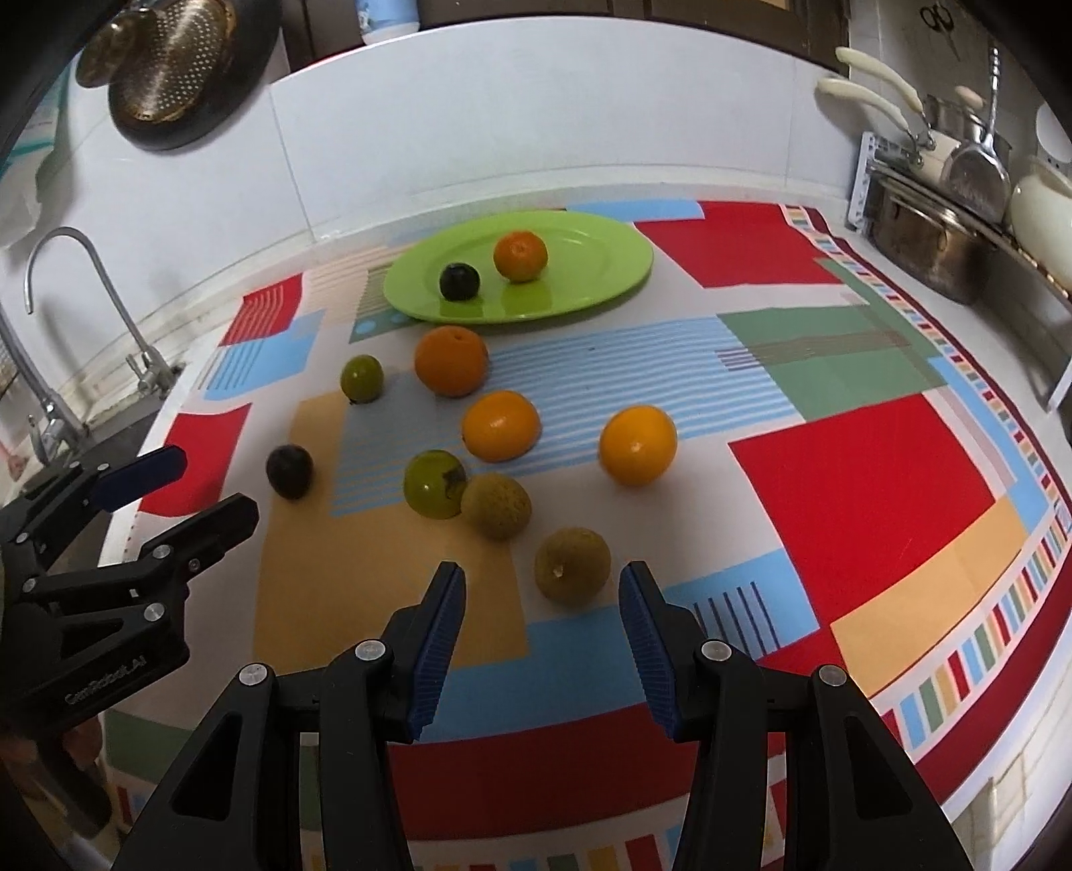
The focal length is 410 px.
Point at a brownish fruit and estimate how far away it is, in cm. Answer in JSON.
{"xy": [573, 567], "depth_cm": 13.3}
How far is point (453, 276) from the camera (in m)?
0.270
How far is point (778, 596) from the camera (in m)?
0.137
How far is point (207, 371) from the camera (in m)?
0.270
